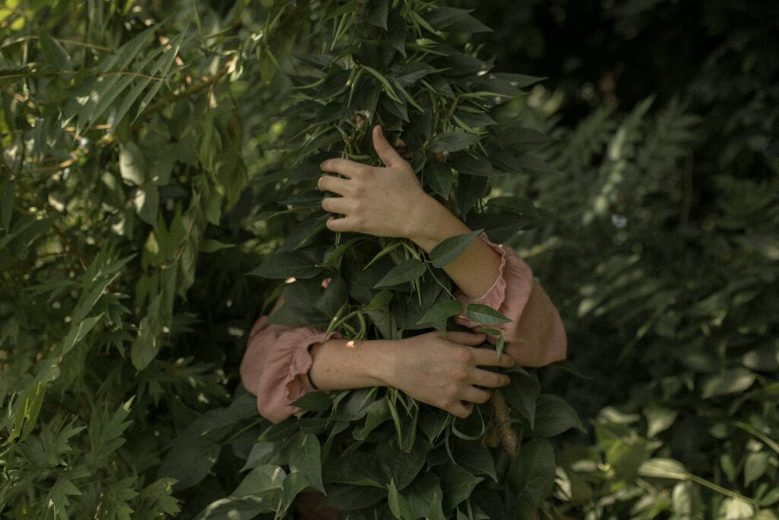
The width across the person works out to 0.40 meters.
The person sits 1.57 meters from the camera.
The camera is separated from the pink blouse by 1.61 meters.
